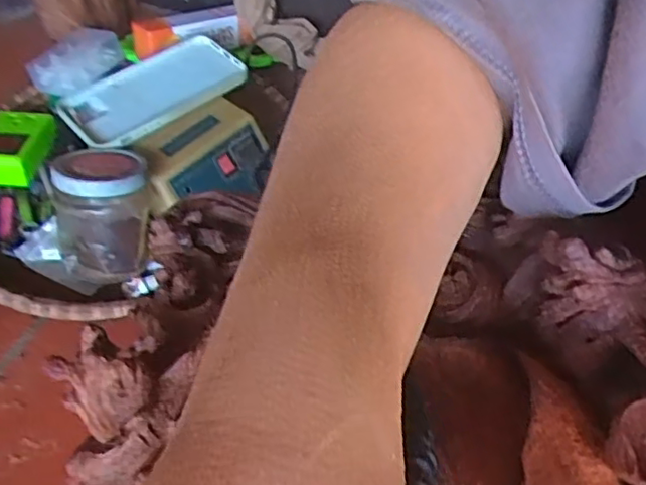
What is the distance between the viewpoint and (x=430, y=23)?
0.675 ft

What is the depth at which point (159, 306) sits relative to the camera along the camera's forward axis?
0.291 metres

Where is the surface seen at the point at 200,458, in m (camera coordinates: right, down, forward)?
(-0.017, 0.030, 0.087)

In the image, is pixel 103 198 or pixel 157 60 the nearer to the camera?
pixel 103 198

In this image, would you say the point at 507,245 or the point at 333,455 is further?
the point at 507,245

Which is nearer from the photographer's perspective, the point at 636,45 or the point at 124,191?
the point at 636,45

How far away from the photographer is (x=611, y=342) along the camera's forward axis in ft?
0.764

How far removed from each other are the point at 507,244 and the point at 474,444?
0.314 feet

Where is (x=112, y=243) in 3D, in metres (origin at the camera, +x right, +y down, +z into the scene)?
(-0.158, 0.000, 0.478)

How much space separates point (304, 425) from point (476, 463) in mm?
148

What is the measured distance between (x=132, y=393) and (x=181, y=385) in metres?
0.027

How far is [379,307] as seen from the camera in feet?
0.365

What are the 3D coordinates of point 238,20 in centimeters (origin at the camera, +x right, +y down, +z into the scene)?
(-8.7, -22.9, 66.0)

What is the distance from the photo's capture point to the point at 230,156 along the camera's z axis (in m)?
0.542

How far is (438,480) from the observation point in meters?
0.208

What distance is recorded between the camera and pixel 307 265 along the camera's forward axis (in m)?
0.115

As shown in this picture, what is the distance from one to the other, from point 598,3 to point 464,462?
148 millimetres

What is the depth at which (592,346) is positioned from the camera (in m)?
0.236

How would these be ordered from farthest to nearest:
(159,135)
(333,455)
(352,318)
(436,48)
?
1. (159,135)
2. (436,48)
3. (352,318)
4. (333,455)

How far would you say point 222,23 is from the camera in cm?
64.9

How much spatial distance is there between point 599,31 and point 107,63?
556 mm

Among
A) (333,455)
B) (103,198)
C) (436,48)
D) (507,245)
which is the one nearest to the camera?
(333,455)

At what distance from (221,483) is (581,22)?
0.532 ft
